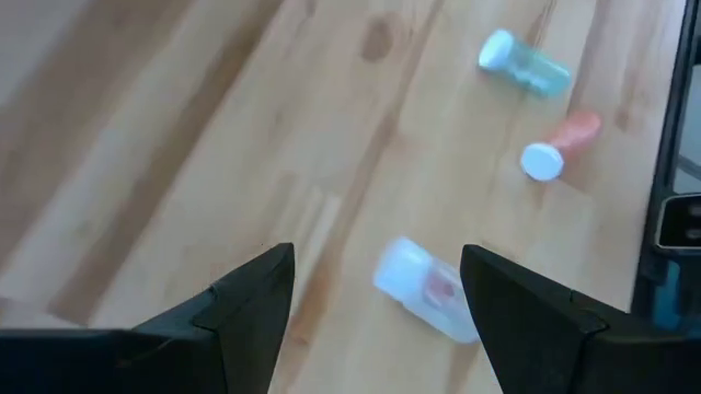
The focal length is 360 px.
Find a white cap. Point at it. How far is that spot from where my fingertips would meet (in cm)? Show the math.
Where the fingertips would meet: at (385, 261), depth ≈ 11.0 cm
White cap: at (541, 158), depth ≈ 23.8 cm
Forward = object depth − fingertip depth = 23.8 − 11.0 = 12.8 cm
Right of the fingertips ≈ 11.7 cm
Down from the fingertips ≈ -4.7 cm
Distance = √(forward² + right² + down²) = √(12.8² + 11.7² + (-4.7)²) = 18.0 cm
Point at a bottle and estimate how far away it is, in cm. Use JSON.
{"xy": [509, 58], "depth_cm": 24.4}
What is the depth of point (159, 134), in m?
0.192
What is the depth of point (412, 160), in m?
0.233
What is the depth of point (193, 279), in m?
0.185
